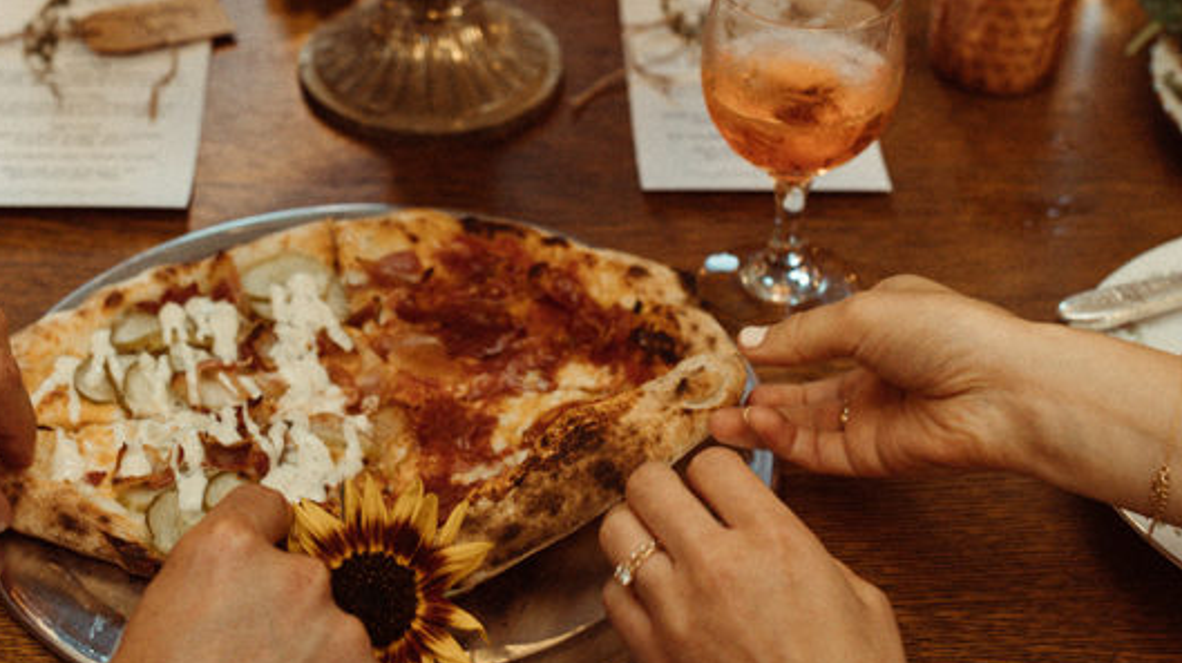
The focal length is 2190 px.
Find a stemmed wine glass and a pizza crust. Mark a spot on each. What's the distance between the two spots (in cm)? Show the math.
Stemmed wine glass: pixel (801, 88), depth ≈ 88.0 cm
Pizza crust: pixel (398, 362), depth ≈ 89.6 cm
Gap in the image plane ≈ 19.6 cm
Depth gap = 89.6 - 88.0 = 1.6 cm
Straight-line distance = sqrt(gap in the image plane^2 + depth gap^2) = sqrt(19.6^2 + 1.6^2) = 19.7 cm
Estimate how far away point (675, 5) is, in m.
1.137
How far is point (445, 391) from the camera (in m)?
0.888
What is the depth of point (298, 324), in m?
0.902
